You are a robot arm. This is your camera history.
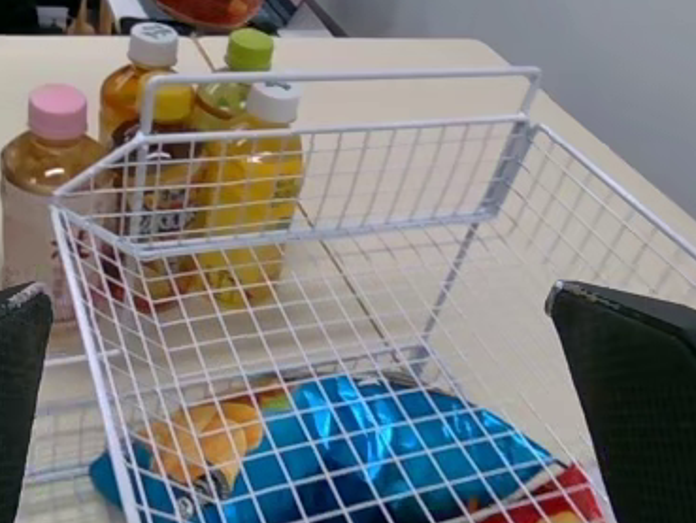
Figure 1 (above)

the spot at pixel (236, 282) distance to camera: 17 in
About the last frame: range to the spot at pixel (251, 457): 12 in
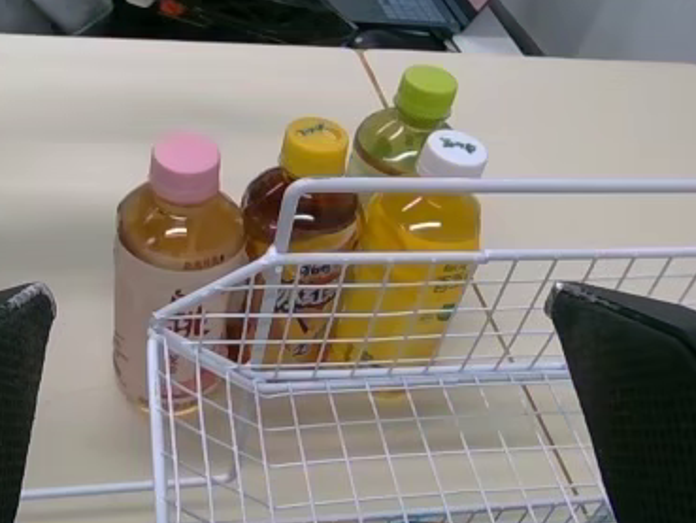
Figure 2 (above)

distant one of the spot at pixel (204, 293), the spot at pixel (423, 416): the spot at pixel (423, 416)
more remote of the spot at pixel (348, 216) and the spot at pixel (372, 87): the spot at pixel (372, 87)
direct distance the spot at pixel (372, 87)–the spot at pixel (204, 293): 20 in
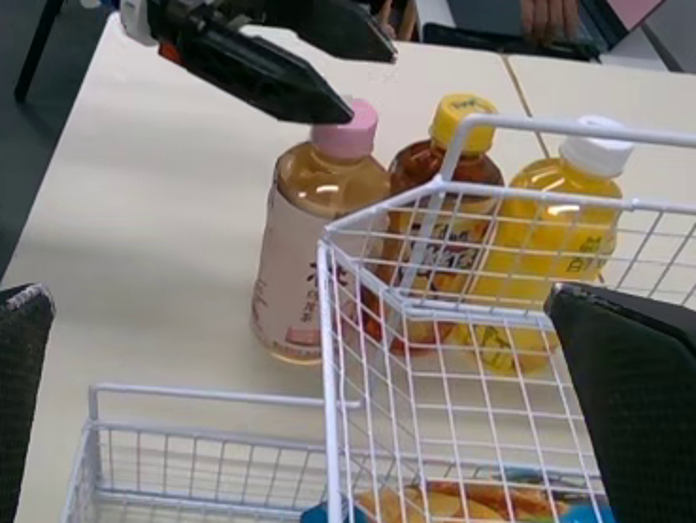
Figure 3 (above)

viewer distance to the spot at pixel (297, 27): 15 in
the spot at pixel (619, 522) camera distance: 4 in
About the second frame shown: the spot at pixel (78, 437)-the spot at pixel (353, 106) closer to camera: the spot at pixel (78, 437)
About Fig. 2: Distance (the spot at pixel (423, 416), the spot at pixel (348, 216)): 6 in
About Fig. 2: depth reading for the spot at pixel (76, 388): 16 in
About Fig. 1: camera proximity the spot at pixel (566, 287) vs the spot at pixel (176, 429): the spot at pixel (566, 287)
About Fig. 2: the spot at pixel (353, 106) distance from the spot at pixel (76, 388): 15 in
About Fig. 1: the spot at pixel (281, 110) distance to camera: 17 in
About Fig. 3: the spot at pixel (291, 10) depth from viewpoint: 15 in
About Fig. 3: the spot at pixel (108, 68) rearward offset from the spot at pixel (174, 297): 7 in
